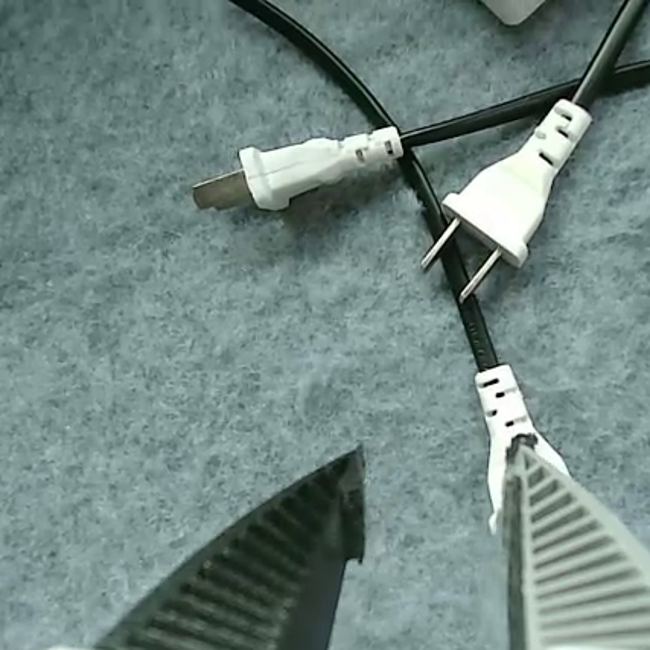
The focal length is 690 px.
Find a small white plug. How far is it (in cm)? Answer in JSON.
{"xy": [273, 175], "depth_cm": 16.6}
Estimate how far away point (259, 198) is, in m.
0.166
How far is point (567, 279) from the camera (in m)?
0.170
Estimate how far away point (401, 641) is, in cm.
17.6
